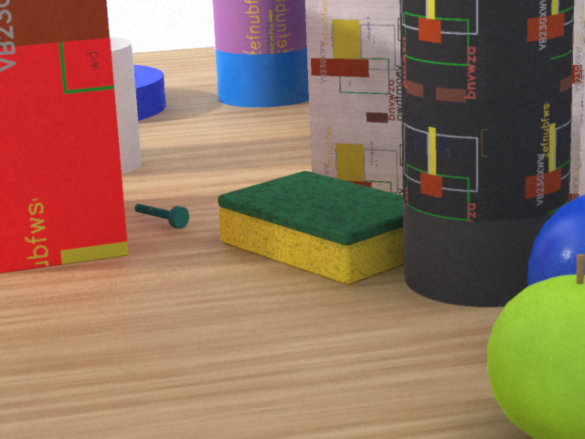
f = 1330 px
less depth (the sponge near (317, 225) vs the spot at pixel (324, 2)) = The sponge near (317, 225).
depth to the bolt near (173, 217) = 71.0 cm.
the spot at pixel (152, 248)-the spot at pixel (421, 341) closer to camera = The spot at pixel (421, 341).
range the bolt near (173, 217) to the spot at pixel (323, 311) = 14.6 cm.
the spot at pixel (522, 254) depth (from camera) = 58.4 cm.
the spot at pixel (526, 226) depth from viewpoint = 58.0 cm.
